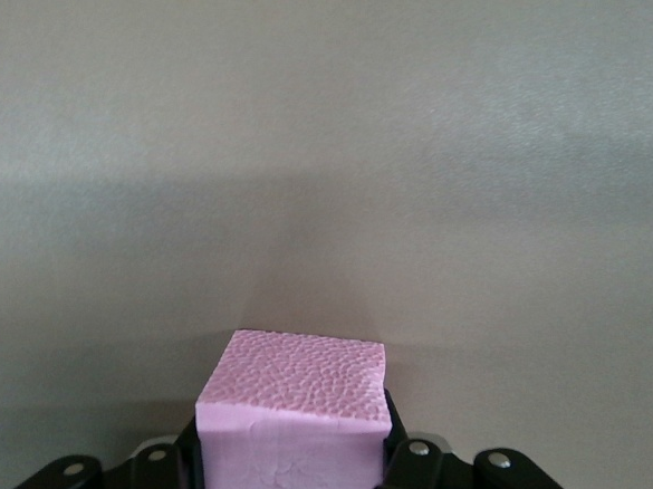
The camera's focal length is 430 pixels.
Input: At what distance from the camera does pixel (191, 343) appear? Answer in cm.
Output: Close to 17.8 cm.
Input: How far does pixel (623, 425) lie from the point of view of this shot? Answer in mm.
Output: I'd estimate 176 mm.
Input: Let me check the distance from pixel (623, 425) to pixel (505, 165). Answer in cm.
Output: Best guess: 12.0 cm.
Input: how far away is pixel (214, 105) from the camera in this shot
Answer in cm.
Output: 16.2 cm or so.
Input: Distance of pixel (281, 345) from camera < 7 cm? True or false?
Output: false
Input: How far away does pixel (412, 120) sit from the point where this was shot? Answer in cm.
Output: Depth: 16.0 cm.
